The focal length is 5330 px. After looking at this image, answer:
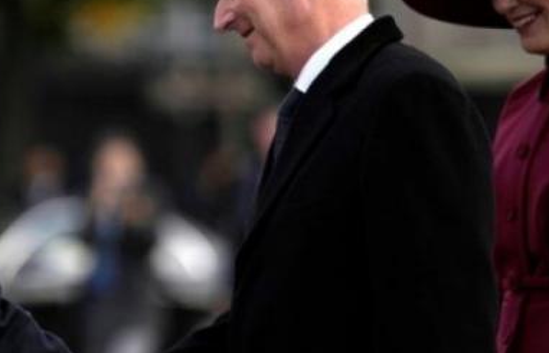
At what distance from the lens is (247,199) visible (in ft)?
101

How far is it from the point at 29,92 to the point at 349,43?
59664mm

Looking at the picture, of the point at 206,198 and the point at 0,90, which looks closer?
the point at 206,198

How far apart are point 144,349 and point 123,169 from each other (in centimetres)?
115

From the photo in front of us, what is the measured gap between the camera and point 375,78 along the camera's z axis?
33.8 feet

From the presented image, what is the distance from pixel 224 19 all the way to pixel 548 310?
2.95 feet

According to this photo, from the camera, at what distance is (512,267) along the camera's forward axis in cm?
1129

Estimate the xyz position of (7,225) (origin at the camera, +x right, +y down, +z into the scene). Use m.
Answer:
(-2.57, 0.47, 51.35)

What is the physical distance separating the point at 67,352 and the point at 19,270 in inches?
1113

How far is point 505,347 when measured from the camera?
1121cm

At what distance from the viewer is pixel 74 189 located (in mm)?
63349

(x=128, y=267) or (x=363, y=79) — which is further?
(x=128, y=267)

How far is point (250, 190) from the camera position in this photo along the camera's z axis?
31376 mm

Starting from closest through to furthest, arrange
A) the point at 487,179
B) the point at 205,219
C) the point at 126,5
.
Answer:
the point at 487,179 → the point at 205,219 → the point at 126,5

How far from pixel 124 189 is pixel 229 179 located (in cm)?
1140

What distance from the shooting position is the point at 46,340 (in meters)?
11.4

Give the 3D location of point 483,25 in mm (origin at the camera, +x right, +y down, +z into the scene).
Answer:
(472, -342, 12046)

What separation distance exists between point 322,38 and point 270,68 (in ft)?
0.95

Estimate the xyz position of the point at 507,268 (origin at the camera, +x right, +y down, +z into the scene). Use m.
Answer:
(0.50, 0.20, 11.33)

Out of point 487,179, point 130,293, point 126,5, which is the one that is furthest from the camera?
point 126,5

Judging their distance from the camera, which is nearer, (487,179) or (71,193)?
(487,179)

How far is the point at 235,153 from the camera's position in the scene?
54749 millimetres

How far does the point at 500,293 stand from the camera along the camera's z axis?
11.5 m
